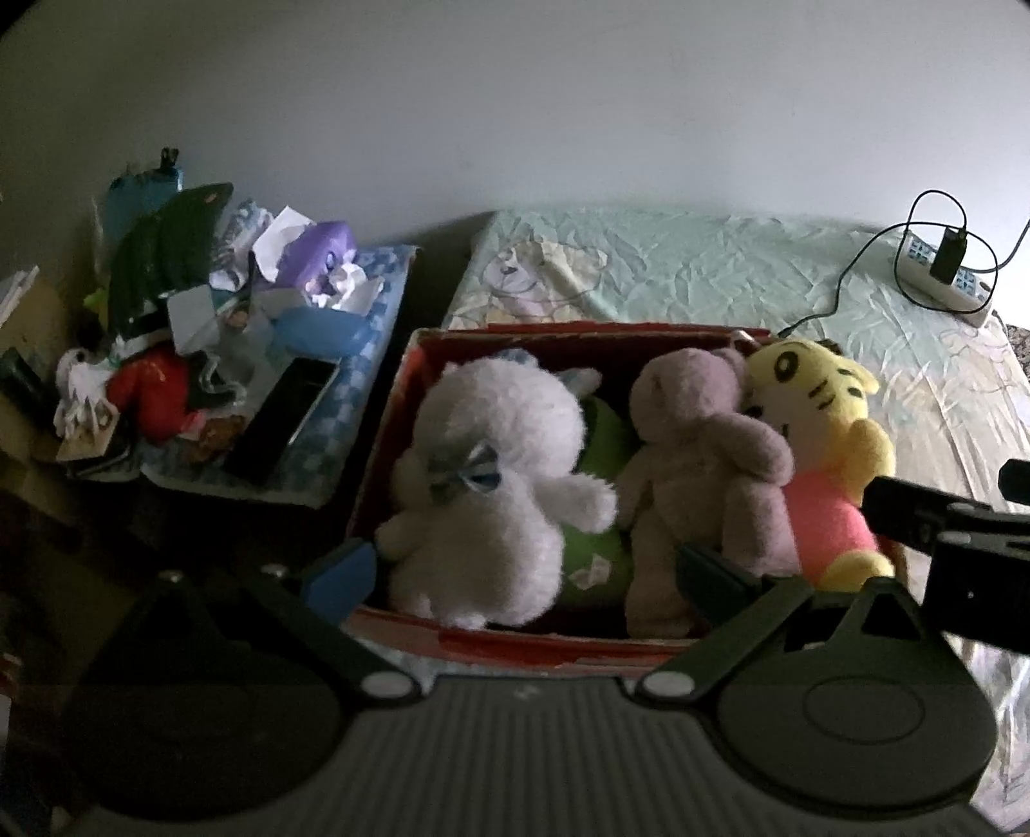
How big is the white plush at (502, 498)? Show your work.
True size ≈ 12.0 cm
Opposite edges: (465, 628), (539, 369)
Size in the image = √((539 - 465)² + (628 - 369)²) = 269 px
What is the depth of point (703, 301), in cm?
49.1
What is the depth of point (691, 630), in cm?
20.9
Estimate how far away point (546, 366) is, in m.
0.31
